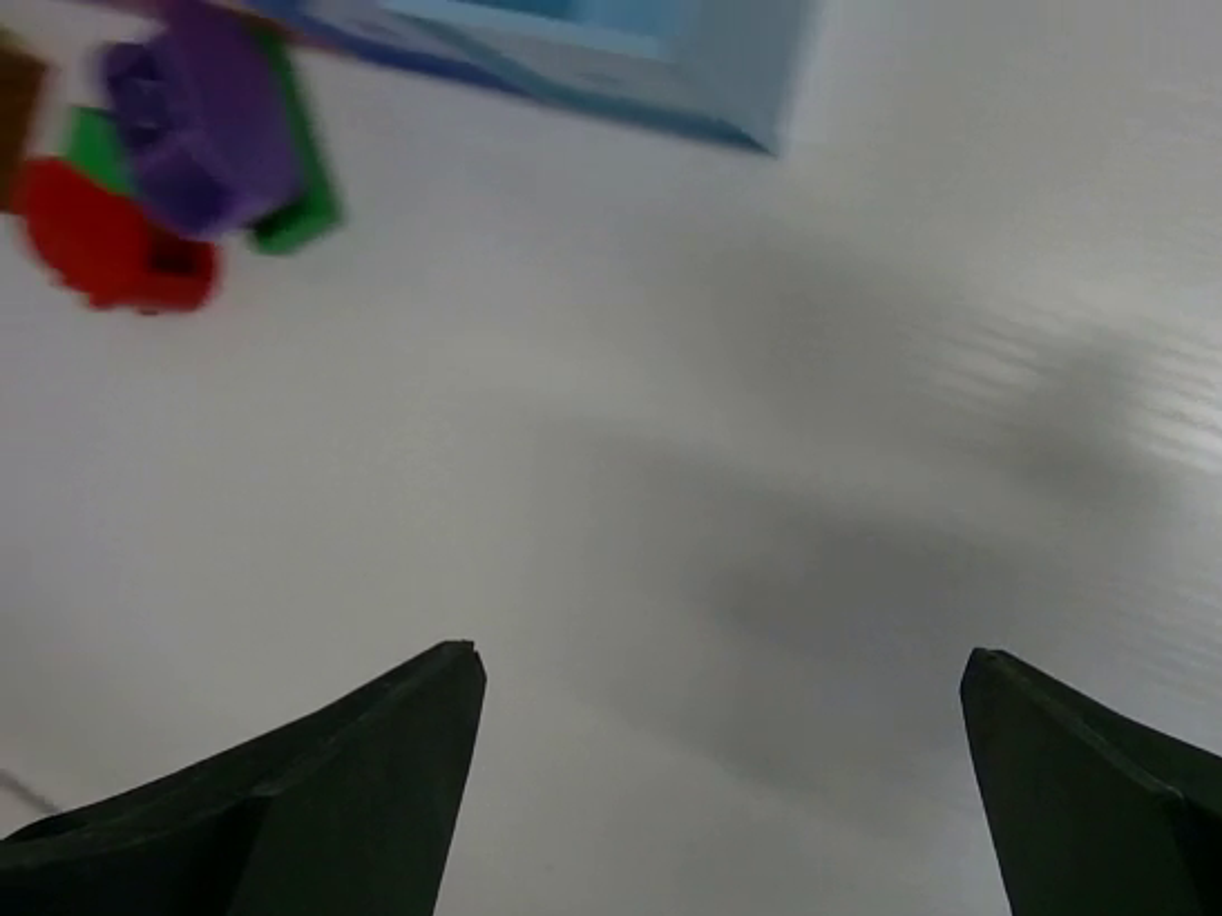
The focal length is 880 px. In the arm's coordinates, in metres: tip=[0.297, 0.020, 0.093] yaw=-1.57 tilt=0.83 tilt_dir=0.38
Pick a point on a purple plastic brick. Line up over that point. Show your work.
Purple plastic brick: pixel (195, 94)
Going straight down, the gripper lands at: (858, 586)
Error right in the image ≈ -0.181 m
Error up in the image ≈ 0.140 m
Image right, in the arm's axes = (cos(yaw), sin(yaw)) = (cos(-1.57), sin(-1.57)) = (0.001, -1.000)
Image up, in the arm's axes = (-sin(yaw), cos(yaw)) = (1.000, 0.001)
Move = error right × image right + error up × image up = -0.181 × (0.001, -1.000) + 0.140 × (1.000, 0.001) = (0.140, 0.181) m
Target = tip + move = (0.297, 0.020) + (0.140, 0.181) = (0.437, 0.201) m
Length of the move = √(0.140² + 0.181²) = 0.229 m
Already lined up (within 0.02 m)? 0.229 ≥ 0.02, so no
